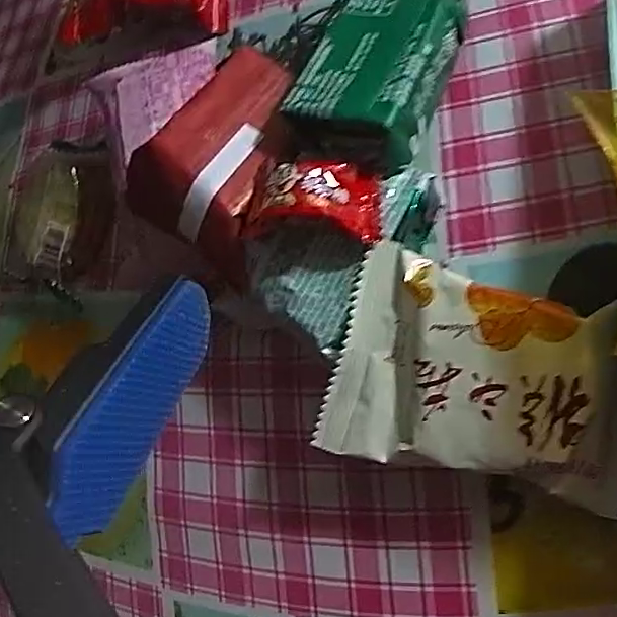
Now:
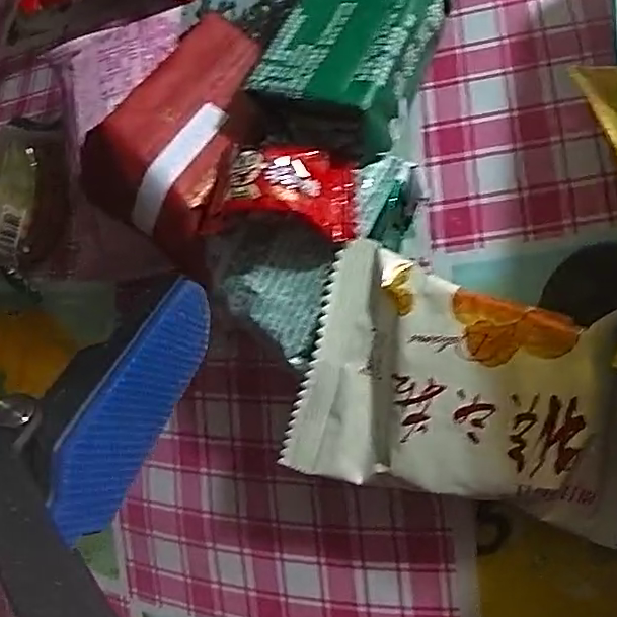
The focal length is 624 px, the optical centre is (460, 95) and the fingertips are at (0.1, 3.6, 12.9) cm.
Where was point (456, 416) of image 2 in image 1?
[471, 396]
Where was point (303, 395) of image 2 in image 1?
[333, 381]
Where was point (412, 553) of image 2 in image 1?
[432, 532]
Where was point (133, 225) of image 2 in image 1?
[179, 234]
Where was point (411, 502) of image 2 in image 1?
[432, 482]
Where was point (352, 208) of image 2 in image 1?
[377, 214]
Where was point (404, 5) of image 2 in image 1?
[421, 35]
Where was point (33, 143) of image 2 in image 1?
[76, 164]
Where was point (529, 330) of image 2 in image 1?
[535, 318]
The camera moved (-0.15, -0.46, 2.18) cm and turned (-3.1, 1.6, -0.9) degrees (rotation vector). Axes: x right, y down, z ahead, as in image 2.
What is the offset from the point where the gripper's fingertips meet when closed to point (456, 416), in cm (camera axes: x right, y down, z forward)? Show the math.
Match in image 1: (471, 396)
Lens distortion: large, but it mostly cancels out here
With the camera's turn undone = (471, 396) rotated by (3.1, -1.6, 0.9) degrees = (449, 355)
Disparity in y = 355 − 416 = -61 px
Pixels from centre = 355 − 95 = 260 px
Depth = (focal length × move down − pixels from centre × move ahead) ÷ disparity = (624 × (-0.46) − 260 × 2.18) ÷ (-61) = (-287.04 − 566.8) ÷ (-61) = -853.84 ÷ (-61) = 14.0 cm
Right of the camera ≈ -0.1 cm
Down from the camera ≈ 7.9 cm
From the fingertips = (right, down, depth) − fingertips = (-0.1, 7.9, 14.0) − (0.1, 3.6, 12.9) = (-0.2, 4.3, 1.1) cm
Is that point where the fingertips would close? no
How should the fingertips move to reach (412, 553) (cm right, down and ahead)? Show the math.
Match in image 1: (432, 532)
Lens distortion: too large to triangulate
Depth by eye ≈ 13.9 cm
Right of the camera ≈ -1.3 cm
Down from the camera ≈ 12.8 cm
From the fingertips = (right, down, depth) − fingertips = (-1.3, 12.8, 13.9) − (0.1, 3.6, 12.9) = (-1.4, 9.2, 1.0) cm
Is that point where the fingertips would close? no
